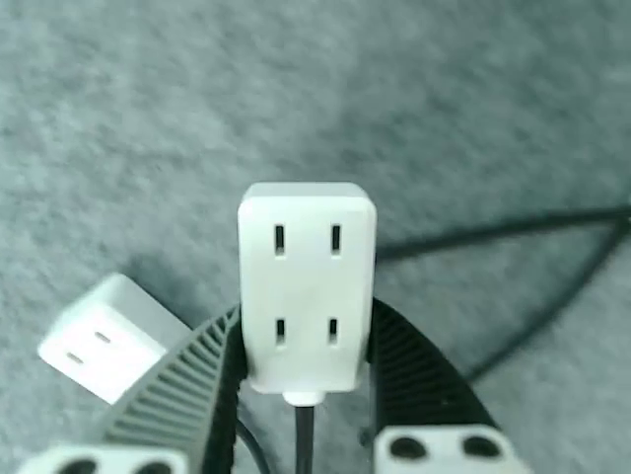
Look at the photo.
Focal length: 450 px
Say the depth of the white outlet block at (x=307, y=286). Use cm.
About 10.4 centimetres.
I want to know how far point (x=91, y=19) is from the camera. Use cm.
Approximately 12.0 centimetres.
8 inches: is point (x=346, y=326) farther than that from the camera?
nope
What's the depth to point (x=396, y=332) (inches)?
Somewhere near 4.3 inches.
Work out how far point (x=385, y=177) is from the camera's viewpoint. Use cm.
I'd say 14.2 centimetres.
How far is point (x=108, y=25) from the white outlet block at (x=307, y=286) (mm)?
~88 millimetres
